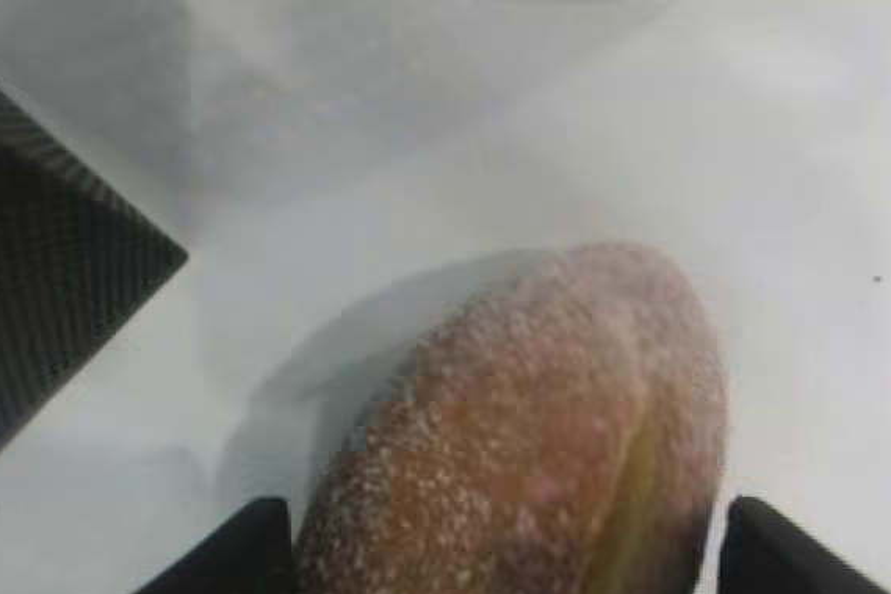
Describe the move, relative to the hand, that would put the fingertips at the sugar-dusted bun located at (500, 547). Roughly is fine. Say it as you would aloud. Zero centimetres to the left, one centimetre up, one centimetre back
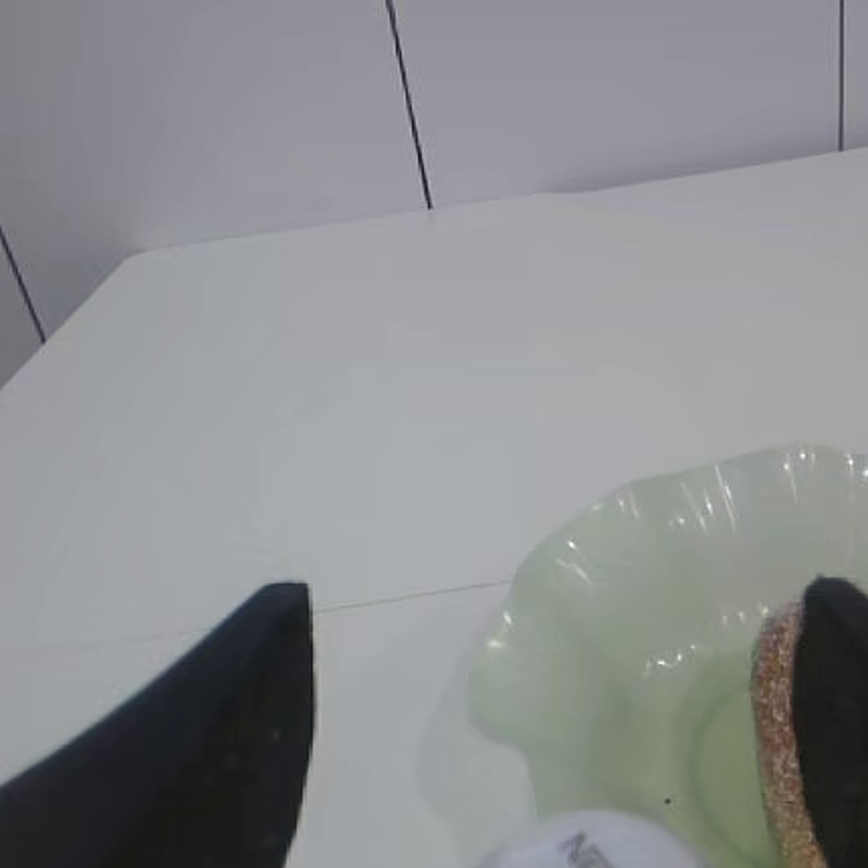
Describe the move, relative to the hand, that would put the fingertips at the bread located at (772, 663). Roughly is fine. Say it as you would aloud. Six centimetres to the right, ten centimetres down, thirteen centimetres forward
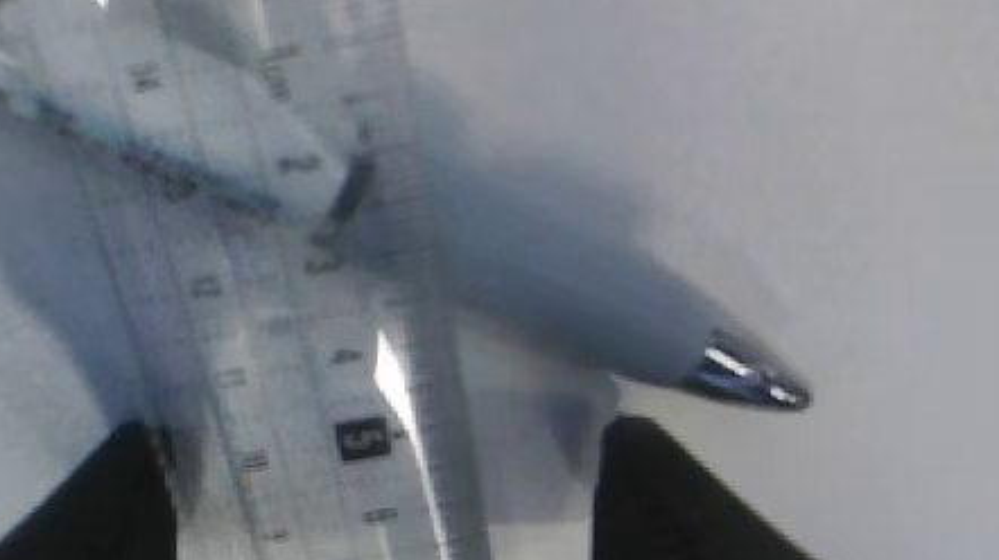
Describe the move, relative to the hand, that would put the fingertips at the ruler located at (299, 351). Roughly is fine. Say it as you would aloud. One centimetre to the left, two centimetres up, one centimetre back
